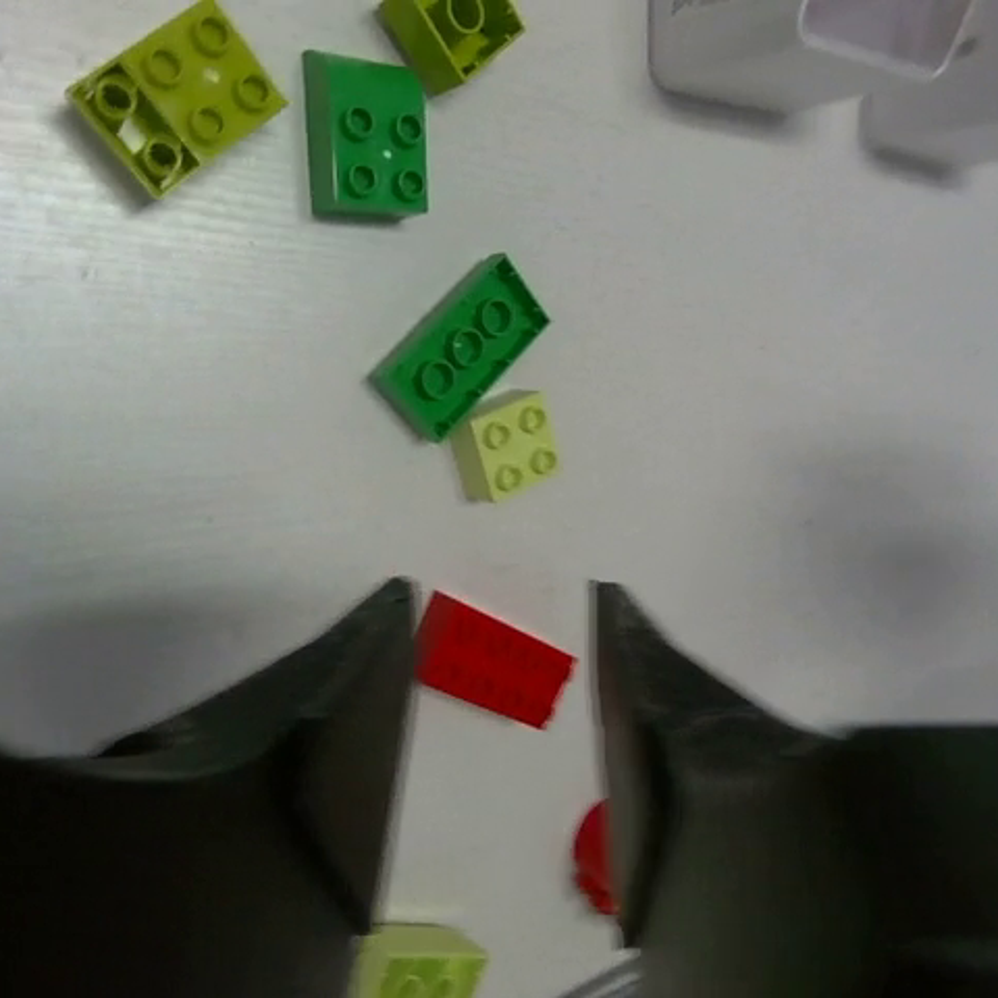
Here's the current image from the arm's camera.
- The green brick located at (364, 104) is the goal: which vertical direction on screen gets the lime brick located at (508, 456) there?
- Up
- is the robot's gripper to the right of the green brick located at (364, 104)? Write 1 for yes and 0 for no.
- 1
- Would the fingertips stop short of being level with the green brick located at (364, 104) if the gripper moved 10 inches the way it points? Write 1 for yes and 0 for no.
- 0
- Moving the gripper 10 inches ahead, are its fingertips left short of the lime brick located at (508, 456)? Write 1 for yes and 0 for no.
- 0
